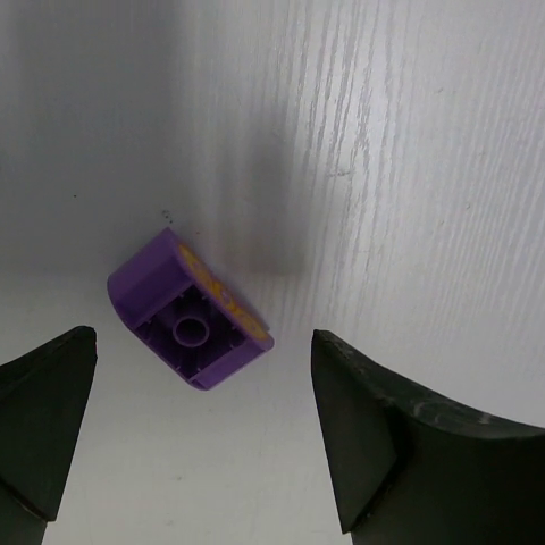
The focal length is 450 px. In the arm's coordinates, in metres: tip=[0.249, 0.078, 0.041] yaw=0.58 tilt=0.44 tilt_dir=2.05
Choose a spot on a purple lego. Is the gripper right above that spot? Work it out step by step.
Purple lego: at (189, 324)
Going straight down, the gripper lands at: (200, 313)
Error right in the picture ≈ -0.005 m
Error up in the picture ≈ -0.008 m
Picture right, in the arm's axes = (cos(yaw), sin(yaw)) = (cos(0.58), sin(0.58)) = (0.836, 0.548)
Picture up, in the arm's axes = (-sin(yaw), cos(yaw)) = (-0.548, 0.836)
Move = error right × picture right + error up × picture up = -0.005 × (0.836, 0.548) + (-0.008) × (-0.548, 0.836) = (0.000, -0.009) m
New position = tip + move = (0.249, 0.078) + (0.000, -0.009) = (0.249, 0.069) m
Length of the move = √(0.000² + (-0.009)²) = 0.009 m
Lined up (within 0.02 m)? 0.009 < 0.02, so yes
